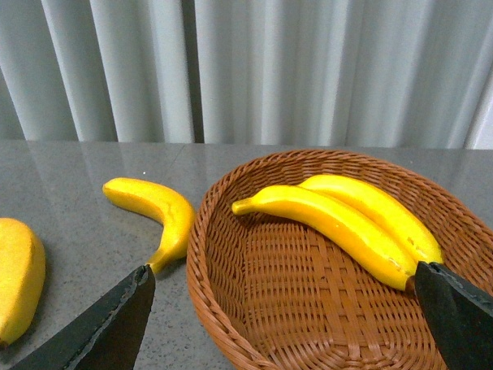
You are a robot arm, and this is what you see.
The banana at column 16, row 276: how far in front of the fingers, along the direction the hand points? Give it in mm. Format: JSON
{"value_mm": 127}
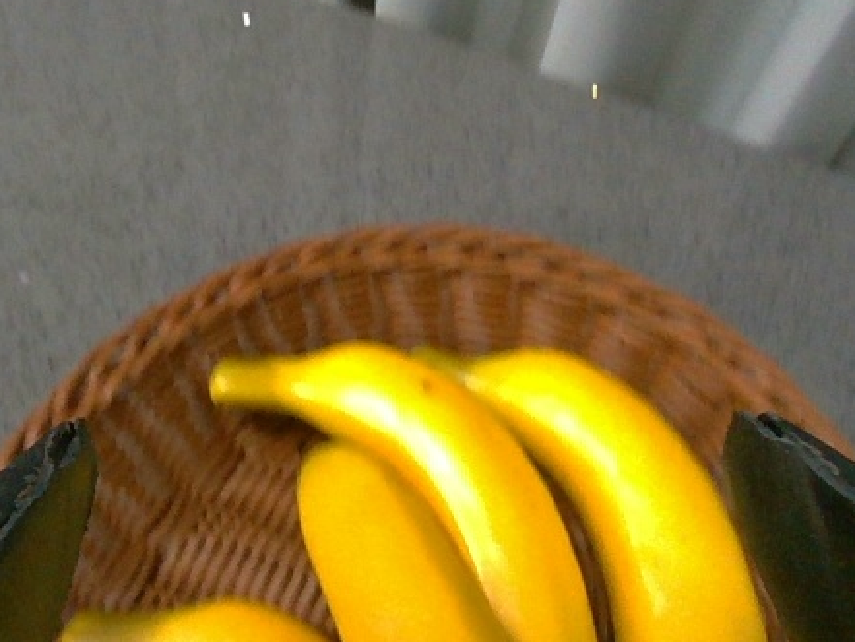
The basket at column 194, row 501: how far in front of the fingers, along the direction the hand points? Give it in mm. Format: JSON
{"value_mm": 113}
